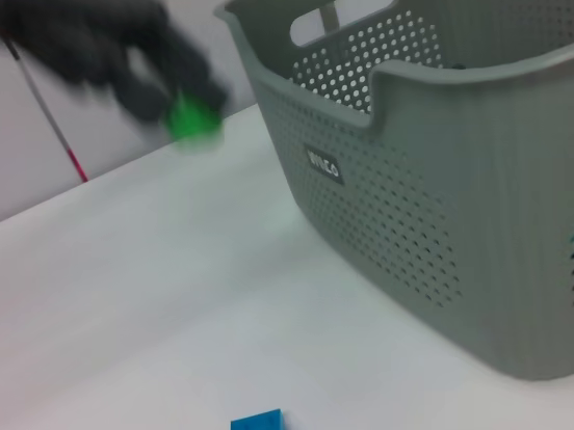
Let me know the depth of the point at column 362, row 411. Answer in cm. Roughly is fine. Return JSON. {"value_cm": 38}
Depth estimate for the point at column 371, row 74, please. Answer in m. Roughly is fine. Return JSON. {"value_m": 0.29}
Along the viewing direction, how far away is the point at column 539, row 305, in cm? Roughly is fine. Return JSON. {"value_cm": 31}
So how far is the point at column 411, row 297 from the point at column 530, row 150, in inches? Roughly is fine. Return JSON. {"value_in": 7}
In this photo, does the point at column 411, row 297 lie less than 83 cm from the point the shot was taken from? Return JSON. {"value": true}
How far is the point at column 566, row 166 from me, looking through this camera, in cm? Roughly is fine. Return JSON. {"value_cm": 27}
